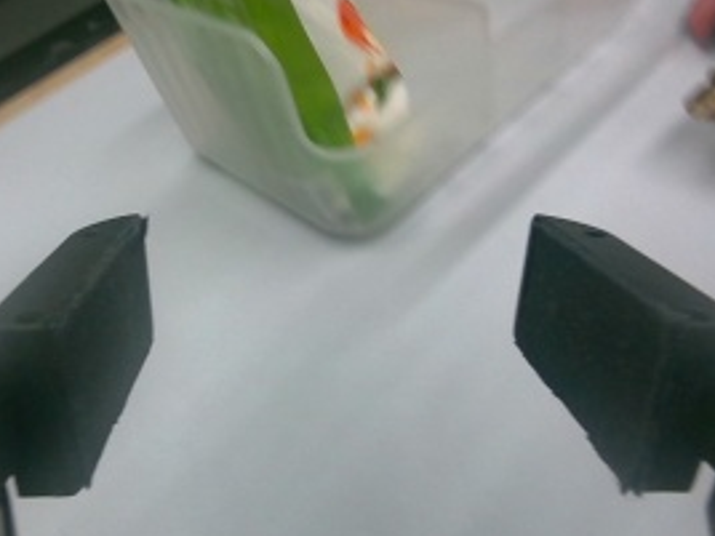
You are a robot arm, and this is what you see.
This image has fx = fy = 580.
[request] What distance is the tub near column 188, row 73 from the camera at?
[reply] 0.218 meters
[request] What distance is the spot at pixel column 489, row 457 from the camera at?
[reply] 0.172 meters
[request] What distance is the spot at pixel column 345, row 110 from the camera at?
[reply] 0.205 meters
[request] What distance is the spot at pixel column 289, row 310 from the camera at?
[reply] 0.218 meters
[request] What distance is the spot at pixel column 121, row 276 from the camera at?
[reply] 0.091 meters
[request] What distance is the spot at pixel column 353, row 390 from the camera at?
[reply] 0.192 meters
